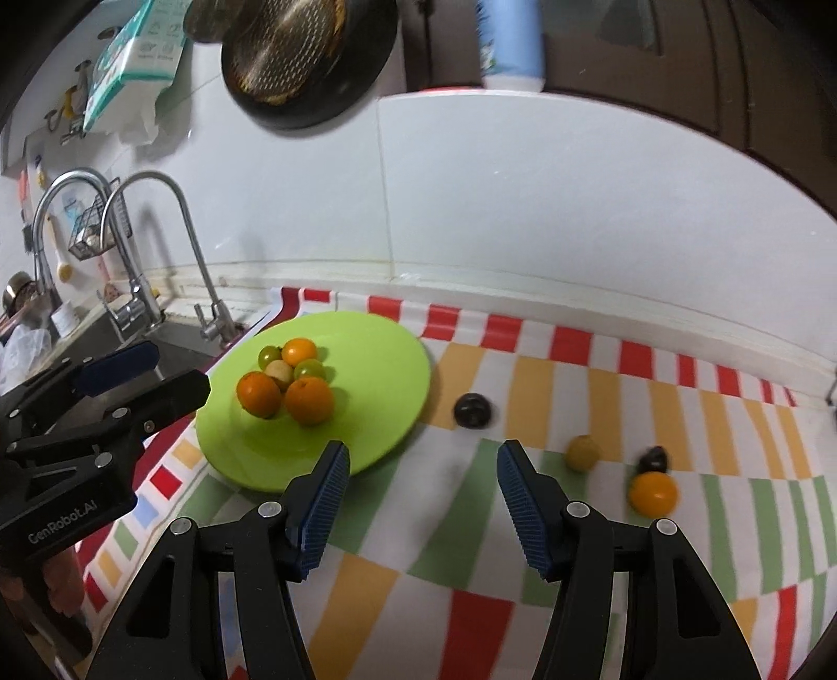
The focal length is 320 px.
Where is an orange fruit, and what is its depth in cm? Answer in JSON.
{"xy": [652, 493], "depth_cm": 15.4}
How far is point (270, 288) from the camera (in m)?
0.408
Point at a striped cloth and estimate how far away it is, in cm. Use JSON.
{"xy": [597, 494], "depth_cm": 18.6}
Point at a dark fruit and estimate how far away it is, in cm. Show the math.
Position in the image: (472, 411)
Endpoints: (453, 411), (491, 411)
Size in pixels = 491 - 453 = 38 px
True size: about 2.8 cm
Distance = focal length * true size / size in pixels = 320 * 2.8 / 38 = 23.6 cm
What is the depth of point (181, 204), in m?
0.259
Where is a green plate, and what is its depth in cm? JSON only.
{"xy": [386, 377], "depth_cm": 27.5}
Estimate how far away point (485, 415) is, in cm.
23.0
